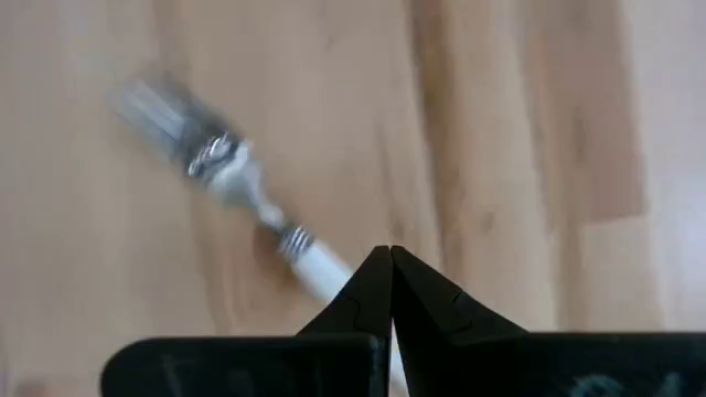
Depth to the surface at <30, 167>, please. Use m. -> ~0.140 metres.
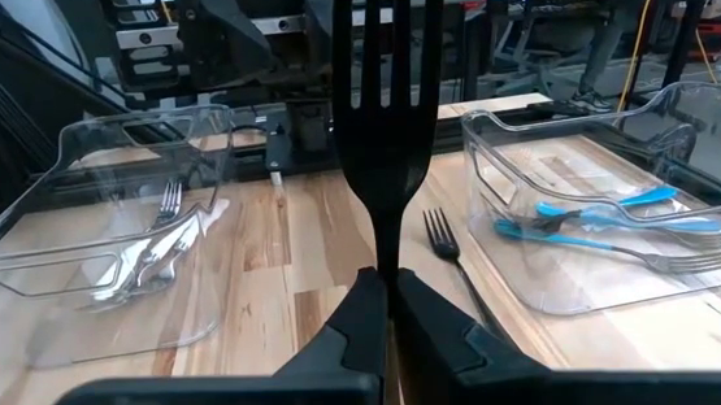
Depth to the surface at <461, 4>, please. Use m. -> ~0.888 metres.
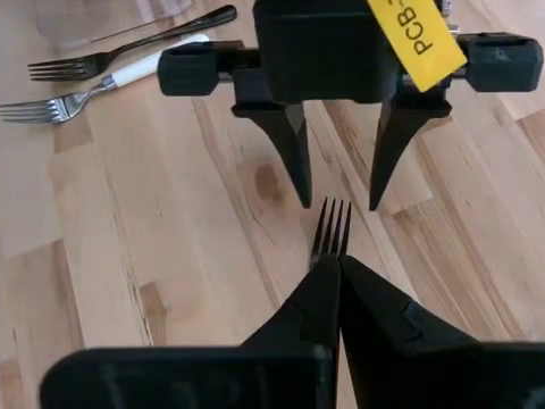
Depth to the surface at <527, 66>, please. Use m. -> ~0.147 metres.
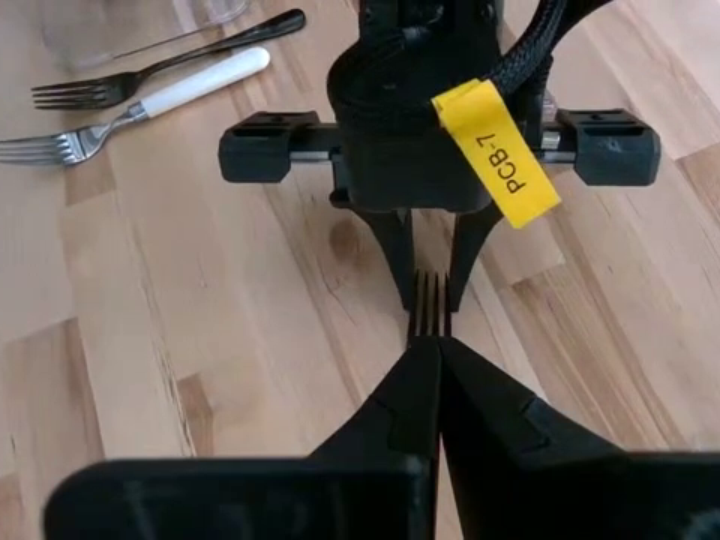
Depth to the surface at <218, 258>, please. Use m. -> ~0.286 metres.
